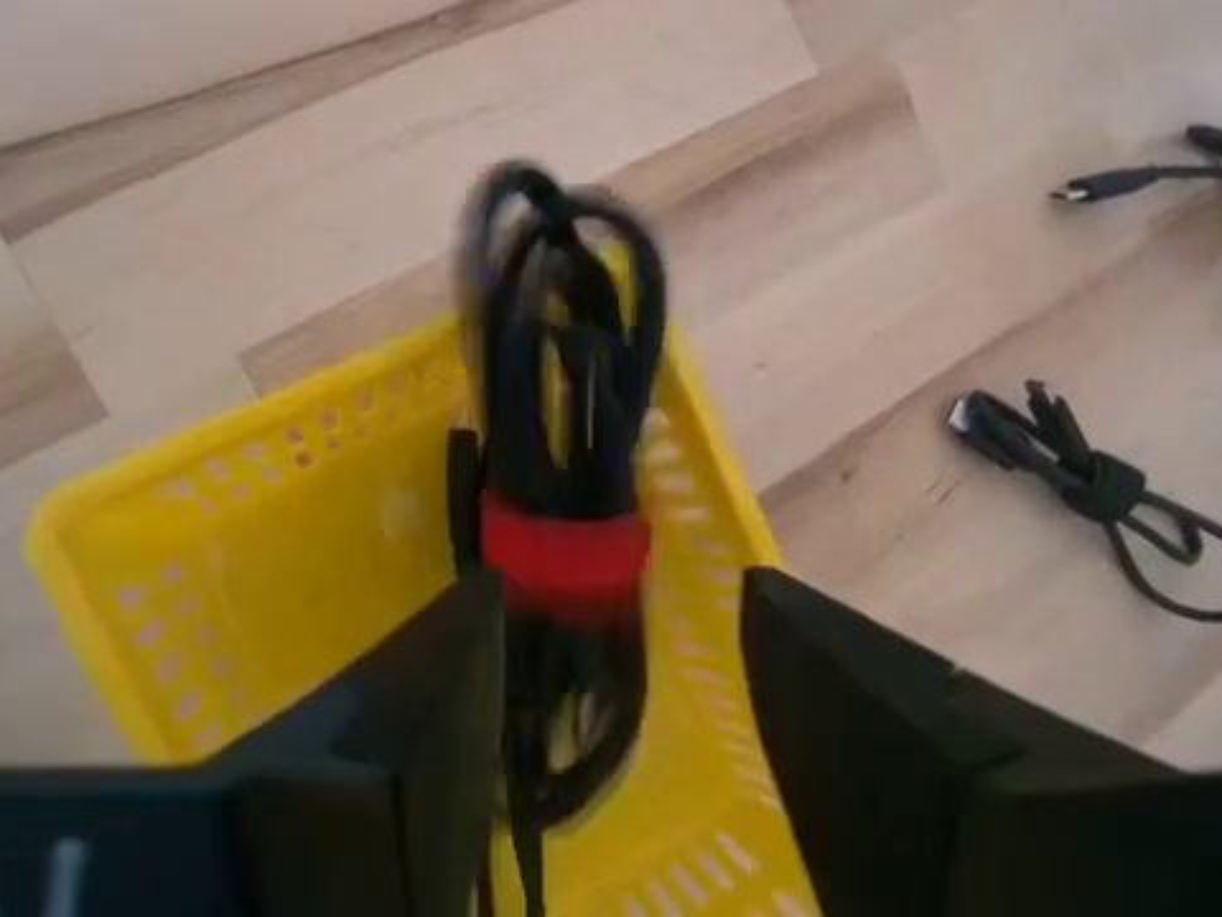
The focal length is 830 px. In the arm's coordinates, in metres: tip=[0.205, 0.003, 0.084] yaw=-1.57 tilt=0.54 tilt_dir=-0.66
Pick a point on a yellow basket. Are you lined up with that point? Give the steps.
Yellow basket: at (245, 551)
Going straight down, the gripper lands at: (464, 571)
Error right in the image: about -0.050 m
Error up in the image: about 0.006 m
Image right, in the arm's axes = (cos(yaw), sin(yaw)) = (cos(-1.57), sin(-1.57)) = (0.001, -1.000)
Image up, in the arm's axes = (-sin(yaw), cos(yaw)) = (1.000, 0.001)
Move = error right * image right + error up * image up = -0.050 * (0.001, -1.000) + 0.006 * (1.000, 0.001) = (0.006, 0.050) m
New position = tip + move = (0.205, 0.003) + (0.006, 0.050) = (0.211, 0.053) m
Distance to move = sqrt(0.006^2 + 0.050^2) = 0.050 m
Lined up (within 0.02 m)? 0.050 >= 0.02, so no
